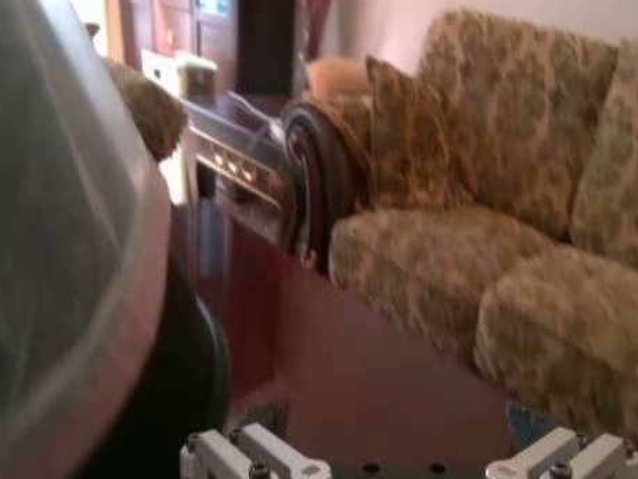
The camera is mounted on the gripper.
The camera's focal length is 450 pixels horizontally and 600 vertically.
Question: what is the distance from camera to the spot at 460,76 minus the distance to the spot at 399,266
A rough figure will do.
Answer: ~0.5m.

